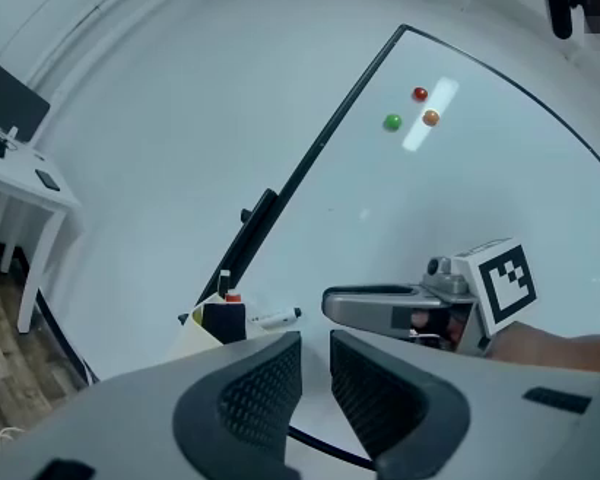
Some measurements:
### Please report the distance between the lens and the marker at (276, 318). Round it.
~12 inches

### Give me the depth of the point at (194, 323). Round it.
~10 inches

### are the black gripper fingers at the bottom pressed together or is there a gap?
There's a narrow gap between them.

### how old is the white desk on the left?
Can't tell the desk's age from a photo.

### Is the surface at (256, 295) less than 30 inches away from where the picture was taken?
yes

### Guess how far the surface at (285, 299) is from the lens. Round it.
~13 inches

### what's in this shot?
A wide-angle view past black gripper fingers of a black-edged white board with red, orange and green round pieces on it, a gray handheld device with a black-and-white square tag, a container of markers, and a white desk off to the left.

